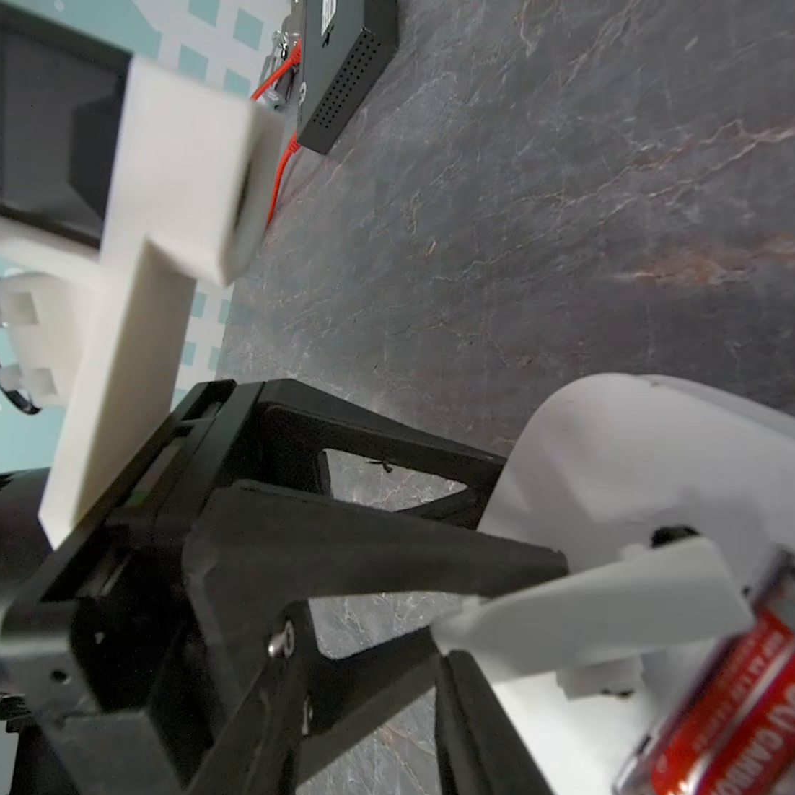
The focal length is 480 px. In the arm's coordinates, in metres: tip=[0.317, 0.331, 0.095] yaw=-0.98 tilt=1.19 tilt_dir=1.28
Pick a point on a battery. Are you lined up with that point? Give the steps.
Battery: pixel (757, 695)
Going straight down, the gripper lands at: (544, 676)
Gap right in the picture ≈ 0.047 m
Gap up in the picture ≈ 0.002 m
Picture right, in the arm's axes = (cos(yaw), sin(yaw)) = (cos(-0.98), sin(-0.98)) = (0.557, -0.830)
Picture up, in the arm's axes = (-sin(yaw), cos(yaw)) = (0.830, 0.557)
Move = gap right * picture right + gap up * picture up = 0.047 * (0.557, -0.830) + 0.002 * (0.830, 0.557) = (0.028, -0.038) m
New position = tip + move = (0.317, 0.331) + (0.028, -0.038) = (0.345, 0.293) m
Length of the move = sqrt(0.028^2 + (-0.038)^2) = 0.047 m
Lined up (within 0.02 m)? 0.047 >= 0.02, so no
